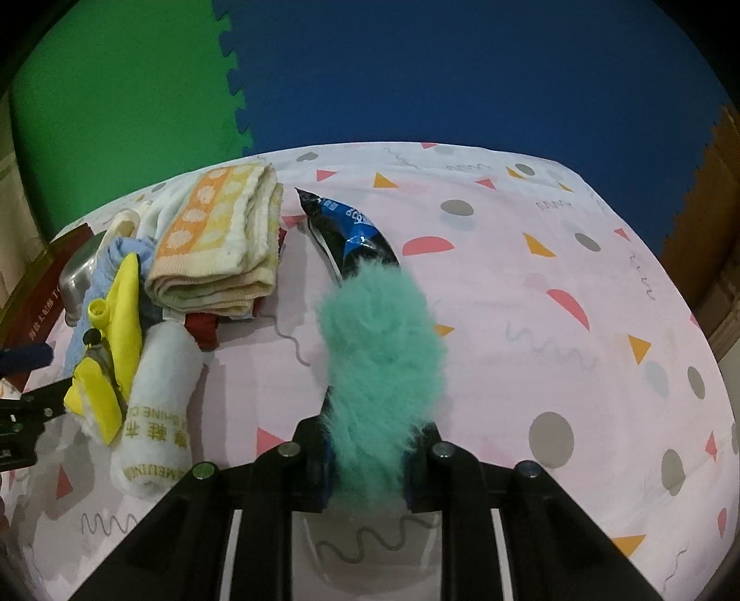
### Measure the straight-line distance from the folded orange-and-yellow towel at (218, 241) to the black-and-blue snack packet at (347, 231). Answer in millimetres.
~77 millimetres.

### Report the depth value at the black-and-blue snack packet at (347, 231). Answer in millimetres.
~167 millimetres.

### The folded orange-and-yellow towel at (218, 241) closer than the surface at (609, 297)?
Yes.

